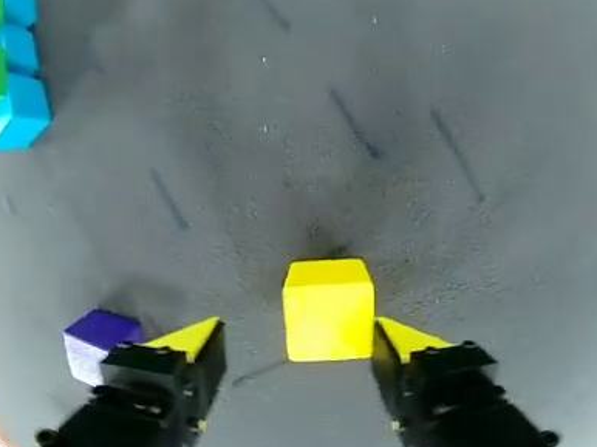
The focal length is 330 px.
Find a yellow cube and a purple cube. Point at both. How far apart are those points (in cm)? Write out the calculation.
Yellow cube: pixel (328, 294), depth: about 10.4 cm
Purple cube: pixel (99, 331), depth: about 12.2 cm
Difference in the image plane: about 10.9 cm
Depth difference = 12.2 - 10.4 = 1.8 cm
Straight-line distance = sqrt(difference in the image plane^2 + depth difference^2) = sqrt(10.9^2 + 1.8^2) = 11.0 cm
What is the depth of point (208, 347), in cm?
8.7
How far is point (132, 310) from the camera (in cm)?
14.1
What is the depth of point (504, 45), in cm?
11.8
